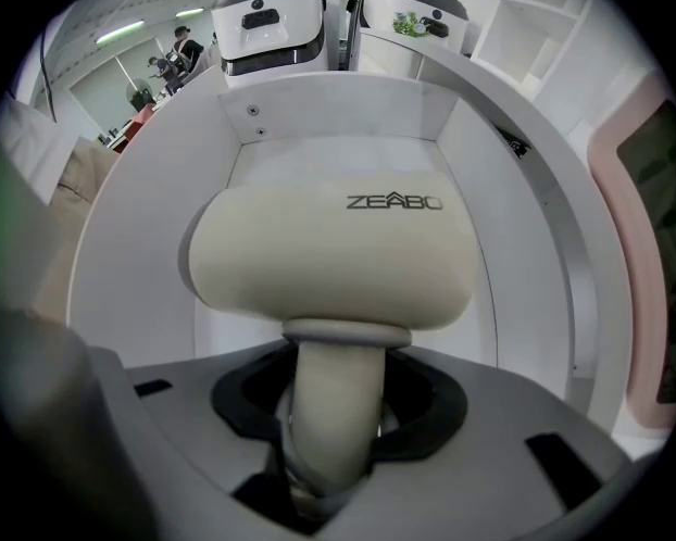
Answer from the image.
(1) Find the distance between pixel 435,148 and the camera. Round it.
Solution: Looks like 7 inches.
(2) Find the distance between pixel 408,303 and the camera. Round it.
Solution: Looks like 2 inches.
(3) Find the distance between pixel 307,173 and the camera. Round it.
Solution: Looks like 6 inches.
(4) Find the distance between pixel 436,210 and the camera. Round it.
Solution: Looks like 2 inches.
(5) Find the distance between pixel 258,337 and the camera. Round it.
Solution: Looks like 5 inches.
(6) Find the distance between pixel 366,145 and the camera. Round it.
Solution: Looks like 7 inches.
